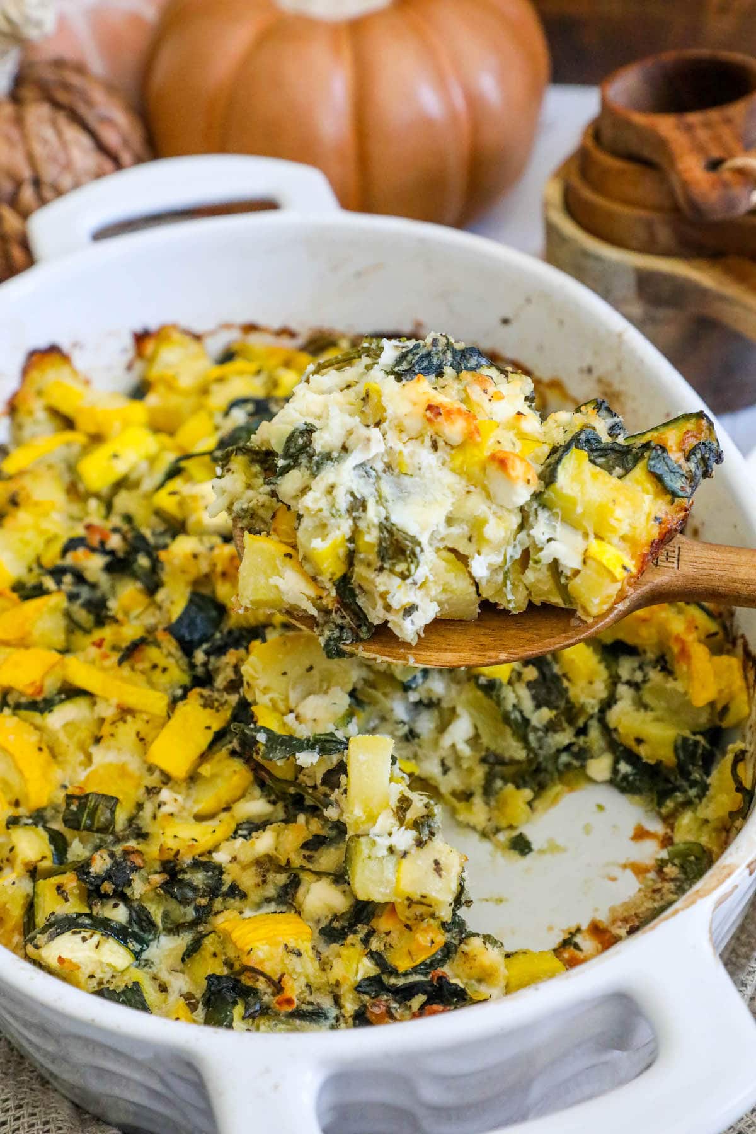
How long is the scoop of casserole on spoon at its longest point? about 0.118m
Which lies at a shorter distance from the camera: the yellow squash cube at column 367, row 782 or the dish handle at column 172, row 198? the yellow squash cube
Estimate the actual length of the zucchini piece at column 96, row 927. about 0.027m
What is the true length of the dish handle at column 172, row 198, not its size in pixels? about 0.095m
